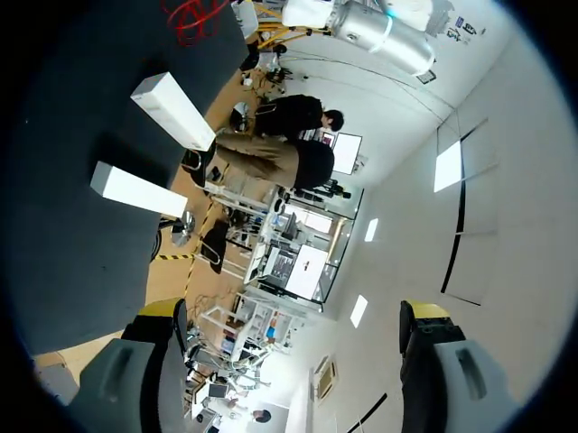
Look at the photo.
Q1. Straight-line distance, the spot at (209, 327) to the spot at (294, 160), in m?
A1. Approx. 3.423 m

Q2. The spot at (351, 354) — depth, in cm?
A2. Approx. 264.0 cm

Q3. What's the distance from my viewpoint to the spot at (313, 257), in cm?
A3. Approx. 226.1 cm

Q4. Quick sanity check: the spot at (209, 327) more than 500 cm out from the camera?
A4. No

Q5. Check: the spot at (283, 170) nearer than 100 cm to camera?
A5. No

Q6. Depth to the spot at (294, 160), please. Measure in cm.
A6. Approx. 148.2 cm

